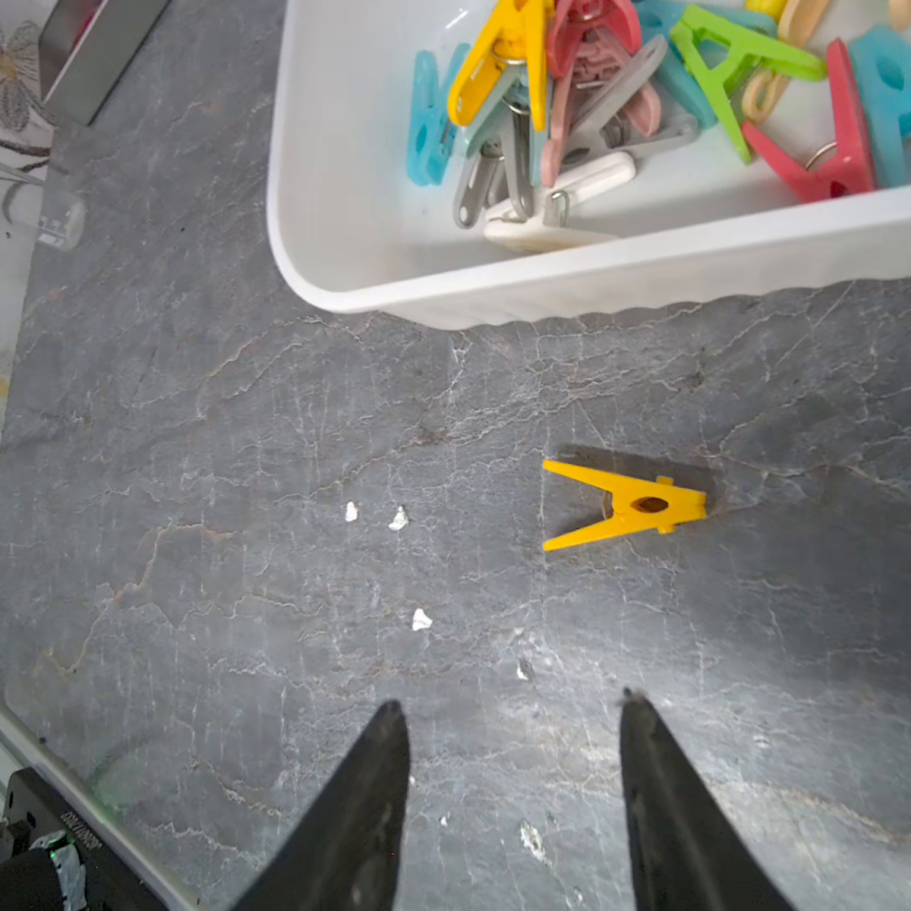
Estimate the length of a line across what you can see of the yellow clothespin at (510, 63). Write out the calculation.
Physical size ≈ 2.7 cm
Opposite edges: (464, 61), (547, 66)
Size in the image = √((547 - 464)² + (66 - 61)²) = 83 px
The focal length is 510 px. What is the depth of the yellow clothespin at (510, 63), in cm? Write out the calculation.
Depth = focal length · physical size / size in the image = 510 · 2.7 / 83 = 16.6 cm
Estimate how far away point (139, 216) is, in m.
0.389
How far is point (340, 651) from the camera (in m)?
0.239
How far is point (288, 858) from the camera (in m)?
0.065
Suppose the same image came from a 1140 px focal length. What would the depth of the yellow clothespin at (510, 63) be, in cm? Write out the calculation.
Depth = focal length · physical size / size in the image = 1140 · 2.7 / 83 = 37.1 cm
